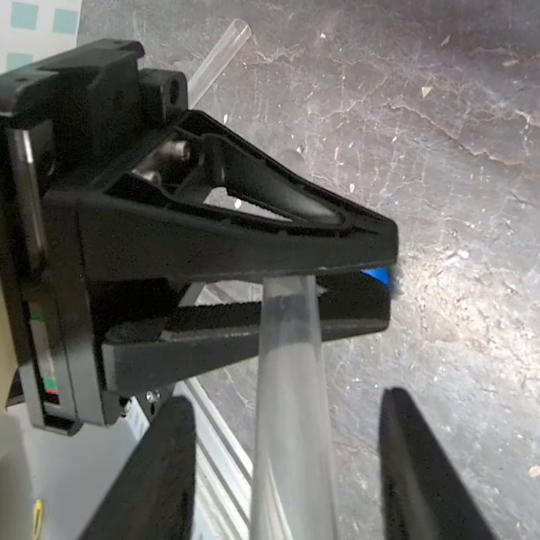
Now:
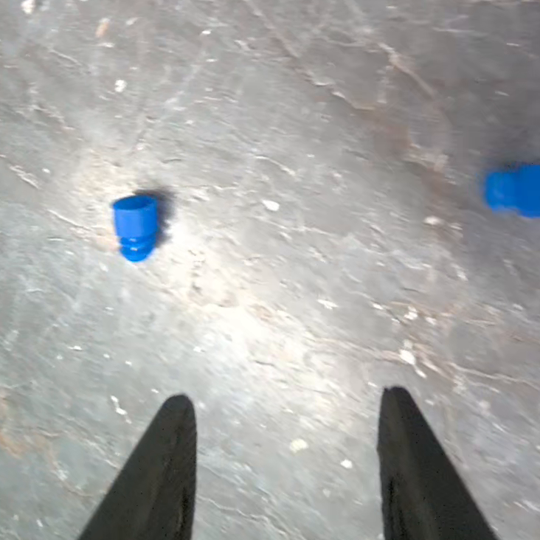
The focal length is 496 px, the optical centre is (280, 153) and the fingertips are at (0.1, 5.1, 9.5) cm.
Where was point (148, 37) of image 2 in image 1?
[362, 152]
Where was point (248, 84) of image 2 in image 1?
[427, 167]
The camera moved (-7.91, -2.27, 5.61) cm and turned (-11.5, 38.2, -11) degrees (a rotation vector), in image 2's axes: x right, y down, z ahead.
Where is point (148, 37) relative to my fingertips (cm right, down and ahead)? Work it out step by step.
Same point in image 1: (362, 152)
Lens distortion: small
Corrected for the turn = (362, 152) rotated by (11.5, -38.2, 11) degrees = (16, 23)
Disparity in x = 16 - 148 = -132 px
Pixels from centre = 16 - 280 = -264 px
Depth = (focal length × move right - pixels from centre × move ahead) / disparity = (496 × (-7.91) - (-264) × 5.61) / (-132) = (-3923.36 - (-1481.04)) / (-132) = -2442.32 / (-132) = 18.5 cm
Right of the camera ≈ -4.9 cm
Down from the camera ≈ -4.0 cm
From the fingertips = (right, down, depth) - fingertips = (-4.9, -4.0, 18.5) - (0.1, 5.1, 9.5) = (-5.0, -9.1, 9.0) cm
Is that point where the fingertips would close? no
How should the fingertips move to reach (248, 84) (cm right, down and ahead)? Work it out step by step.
Same point in image 1: (427, 167)
Lens distortion: small
Corrected for the turn = (427, 167) rotated by (11.5, -38.2, 11) degrees = (88, 57)
Disparity in x = 88 - 248 = -160 px
Pixels from centre = 88 - 280 = -192 px
Depth = (focal length × move right - pixels from centre × move ahead) / disparity = (496 × (-7.91) - (-192) × 5.61) / (-160) = (-3923.36 - (-1077.12)) / (-160) = -2846.24 / (-160) = 17.8 cm
Right of the camera ≈ -1.2 cm
Down from the camera ≈ -2.3 cm
From the fingertips = (right, down, depth) - fingertips = (-1.2, -2.3, 17.8) - (0.1, 5.1, 9.5) = (-1.3, -7.4, 8.3) cm
Is that point where the fingertips would close? no
